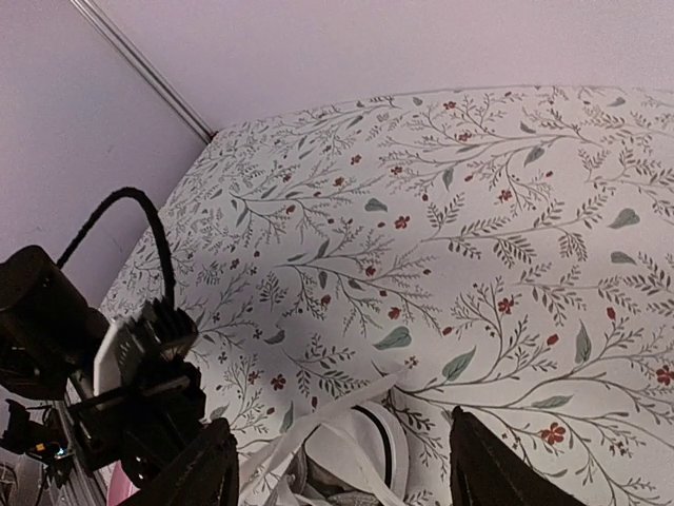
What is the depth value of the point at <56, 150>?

592 mm.

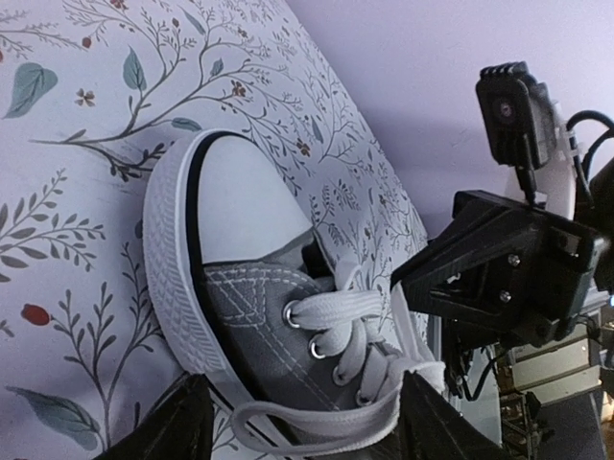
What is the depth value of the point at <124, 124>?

129 mm.

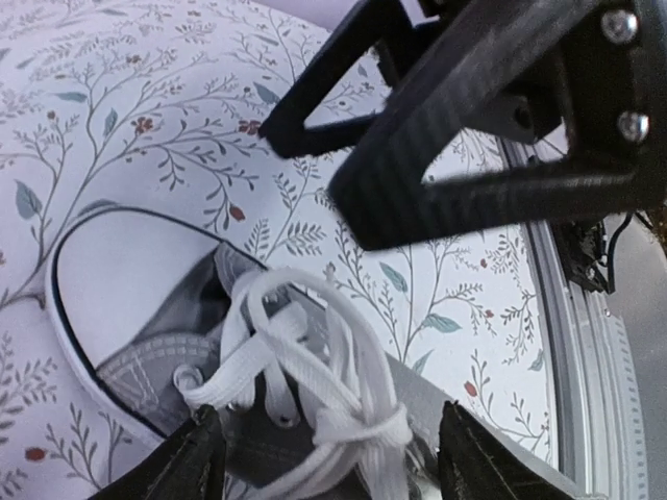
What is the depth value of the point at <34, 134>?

163 mm.

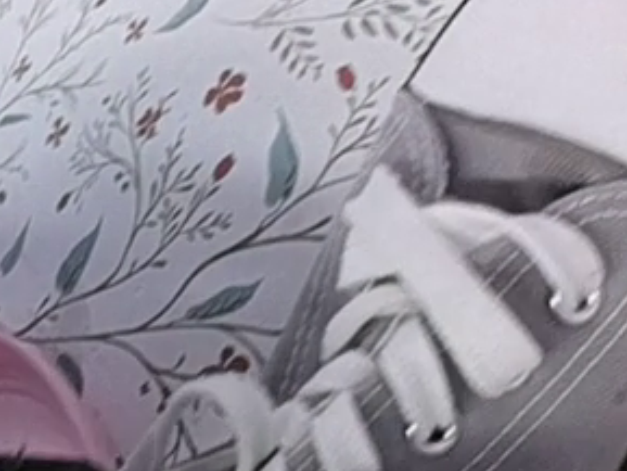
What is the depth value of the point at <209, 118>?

247 mm.

